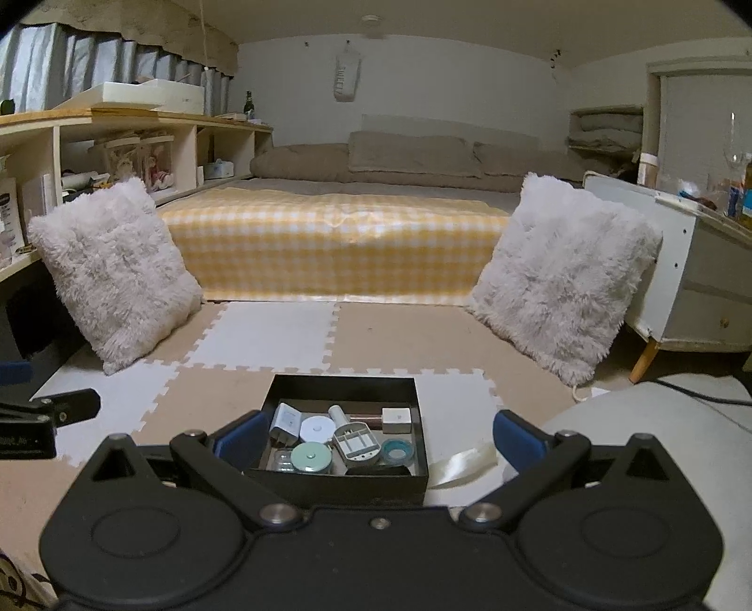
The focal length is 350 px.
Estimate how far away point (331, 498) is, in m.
0.34
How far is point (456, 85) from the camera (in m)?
1.76
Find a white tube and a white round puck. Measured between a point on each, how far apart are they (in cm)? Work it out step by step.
White tube: pixel (337, 415), depth ≈ 47.0 cm
White round puck: pixel (317, 429), depth ≈ 44.7 cm
Difference across the image ≈ 2.8 cm
Depth difference = 47.0 - 44.7 = 2.3 cm
Total distance = √(difference across the image² + depth difference²) = √(2.8² + 2.3²) = 3.6 cm
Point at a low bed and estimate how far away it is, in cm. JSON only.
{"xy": [339, 235], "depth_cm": 75.1}
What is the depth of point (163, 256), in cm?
65.5
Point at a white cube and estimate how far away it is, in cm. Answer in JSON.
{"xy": [397, 419], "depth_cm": 46.6}
